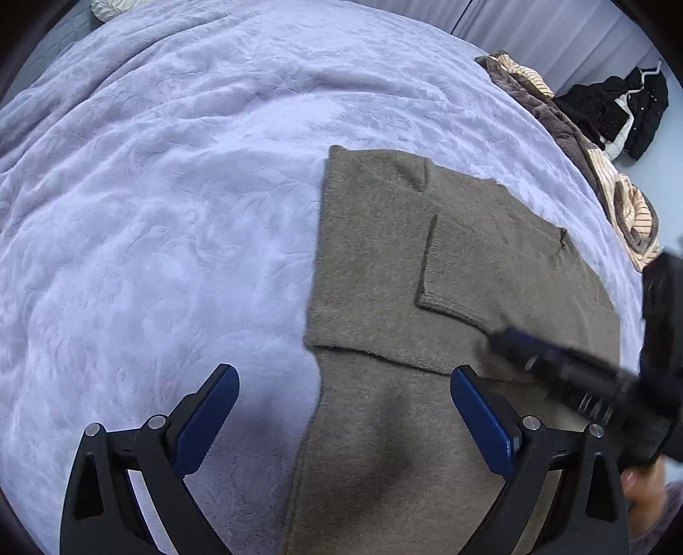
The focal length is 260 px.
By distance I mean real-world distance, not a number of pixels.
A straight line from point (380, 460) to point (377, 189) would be 206 millimeters long.
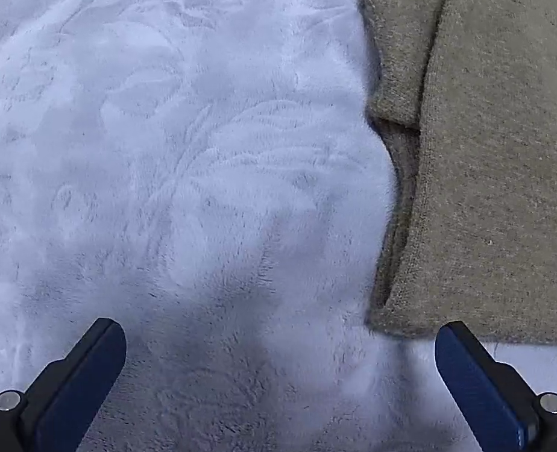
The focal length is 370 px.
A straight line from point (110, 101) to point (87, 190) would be 41 millimeters long.
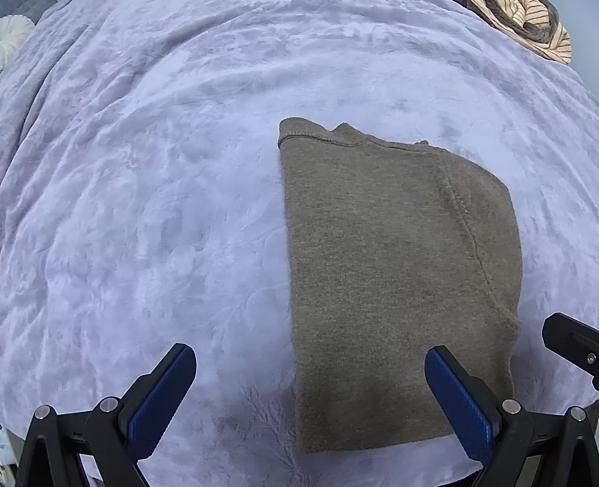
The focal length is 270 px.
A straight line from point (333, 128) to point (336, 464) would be 364 millimeters long.
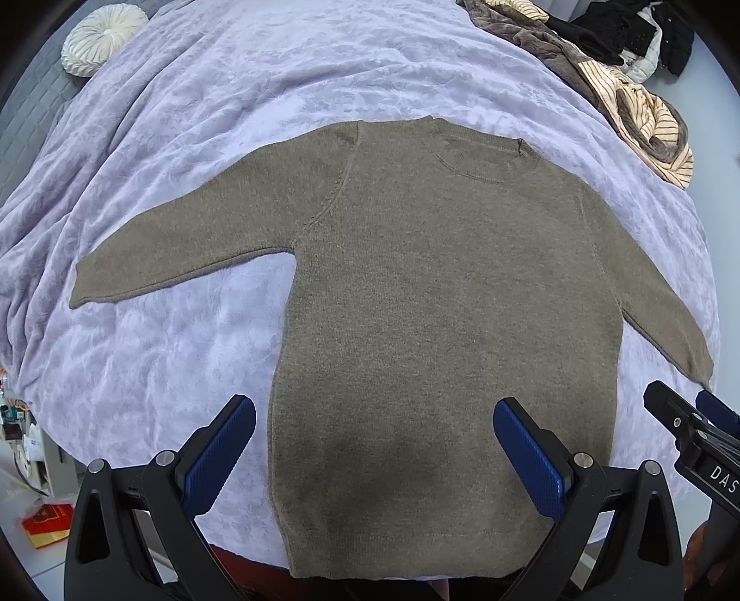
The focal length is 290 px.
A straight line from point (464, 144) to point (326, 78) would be 240 millimeters long.
